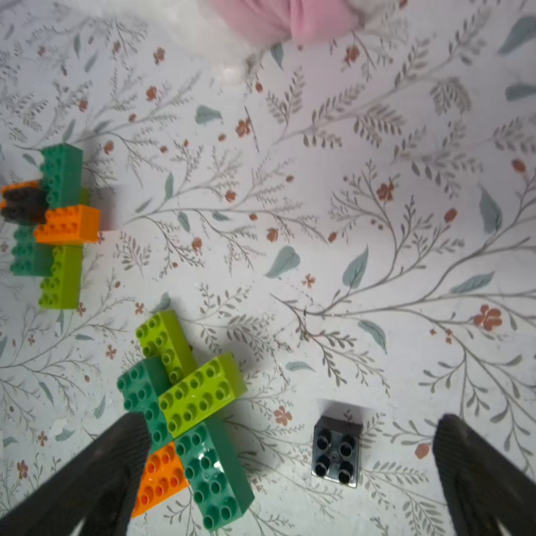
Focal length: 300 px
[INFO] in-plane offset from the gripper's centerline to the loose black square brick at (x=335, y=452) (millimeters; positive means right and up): 30, -116
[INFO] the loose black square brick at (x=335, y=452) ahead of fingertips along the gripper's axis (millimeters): 69
